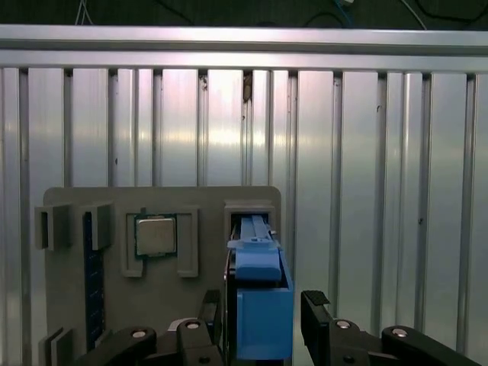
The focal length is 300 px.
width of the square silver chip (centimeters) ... 3.2
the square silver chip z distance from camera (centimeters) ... 25.3
